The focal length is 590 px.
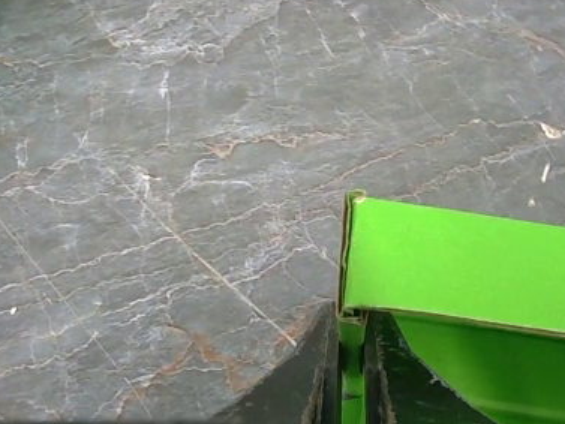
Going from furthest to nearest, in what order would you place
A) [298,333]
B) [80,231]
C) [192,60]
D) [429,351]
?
[192,60], [80,231], [298,333], [429,351]

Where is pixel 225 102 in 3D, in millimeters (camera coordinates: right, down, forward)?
(-20, -40, 221)

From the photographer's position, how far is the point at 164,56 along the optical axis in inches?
9.24

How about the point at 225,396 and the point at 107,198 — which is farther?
the point at 107,198

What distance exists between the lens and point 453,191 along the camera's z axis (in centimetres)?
19.3

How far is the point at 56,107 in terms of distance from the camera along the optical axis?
229 millimetres

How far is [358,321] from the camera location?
0.12 meters

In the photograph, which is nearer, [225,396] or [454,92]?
[225,396]

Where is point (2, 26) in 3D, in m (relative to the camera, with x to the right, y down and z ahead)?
(-0.109, -0.073, 0.251)

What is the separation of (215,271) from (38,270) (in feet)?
0.19

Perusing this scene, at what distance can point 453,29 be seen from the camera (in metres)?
0.23

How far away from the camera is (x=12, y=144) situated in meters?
0.22

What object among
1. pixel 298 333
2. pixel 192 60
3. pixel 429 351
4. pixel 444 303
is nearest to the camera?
pixel 444 303

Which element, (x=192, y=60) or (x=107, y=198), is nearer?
(x=107, y=198)

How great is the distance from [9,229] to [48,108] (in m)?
0.05

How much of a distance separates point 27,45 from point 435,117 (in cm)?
15.9

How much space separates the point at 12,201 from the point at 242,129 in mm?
81

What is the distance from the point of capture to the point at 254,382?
0.566 feet

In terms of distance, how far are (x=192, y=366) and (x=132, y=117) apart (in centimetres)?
9.6

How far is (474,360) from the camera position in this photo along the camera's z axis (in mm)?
150

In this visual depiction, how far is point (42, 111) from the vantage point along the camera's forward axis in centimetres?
22.9

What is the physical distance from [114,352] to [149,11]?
0.452ft

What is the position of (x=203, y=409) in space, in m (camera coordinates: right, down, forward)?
(-0.023, 0.057, 0.171)
